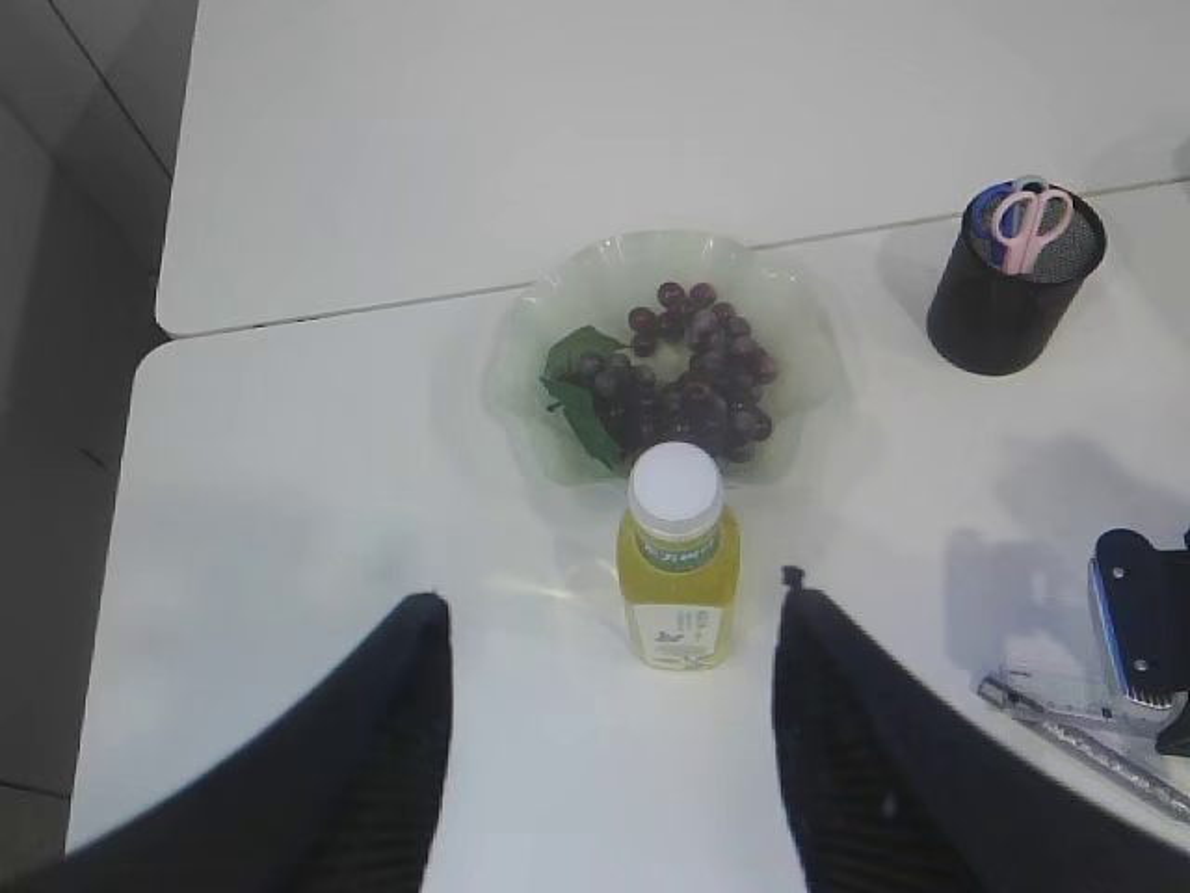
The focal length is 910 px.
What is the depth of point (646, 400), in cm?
58.0
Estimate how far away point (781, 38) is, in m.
0.821
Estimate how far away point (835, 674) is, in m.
0.095
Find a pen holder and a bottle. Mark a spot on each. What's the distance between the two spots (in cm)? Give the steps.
Pen holder: pixel (993, 320), depth ≈ 58.5 cm
Bottle: pixel (679, 534), depth ≈ 39.0 cm
Offset across the image ≈ 24.4 cm
Depth offset = 58.5 - 39.0 = 19.5 cm
Total distance = √(offset across the image² + depth offset²) = √(24.4² + 19.5²) = 31.2 cm
